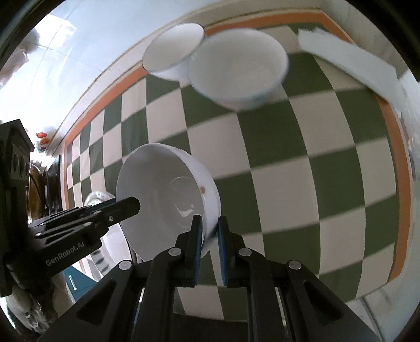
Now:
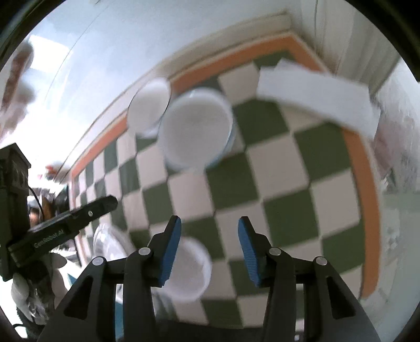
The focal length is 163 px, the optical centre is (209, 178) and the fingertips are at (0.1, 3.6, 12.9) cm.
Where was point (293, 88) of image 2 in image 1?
[333, 51]
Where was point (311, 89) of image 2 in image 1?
[349, 56]
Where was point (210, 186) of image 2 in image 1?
[245, 136]
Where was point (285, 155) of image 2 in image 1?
[330, 111]
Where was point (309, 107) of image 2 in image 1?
[350, 70]
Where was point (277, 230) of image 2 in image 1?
[324, 192]
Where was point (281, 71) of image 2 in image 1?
[319, 35]
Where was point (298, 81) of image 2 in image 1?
[337, 47]
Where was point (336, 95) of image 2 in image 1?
[372, 66]
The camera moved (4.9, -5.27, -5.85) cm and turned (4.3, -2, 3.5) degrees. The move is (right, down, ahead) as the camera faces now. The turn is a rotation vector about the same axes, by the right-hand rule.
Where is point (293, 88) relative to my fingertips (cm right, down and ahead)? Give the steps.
Same point in image 1: (333, 51)
Lens distortion: too large to triangulate
Depth ≈ 19.5 cm
Right of the camera ≈ 12.7 cm
Down from the camera ≈ -13.6 cm
Offset = (right, down, depth) - fingertips = (12.7, -13.6, 19.5) - (0.1, 3.6, 12.9) = (12.6, -17.2, 6.6) cm
Between the fingers? no
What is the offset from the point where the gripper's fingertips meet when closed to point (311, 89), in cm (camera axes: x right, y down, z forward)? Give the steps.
Same point in image 1: (349, 56)
Lens distortion: too large to triangulate
Depth ≈ 18.2 cm
Right of the camera ≈ 15.4 cm
Down from the camera ≈ -13.3 cm
Offset = (right, down, depth) - fingertips = (15.4, -13.3, 18.2) - (0.1, 3.6, 12.9) = (15.3, -16.9, 5.3) cm
Between the fingers? no
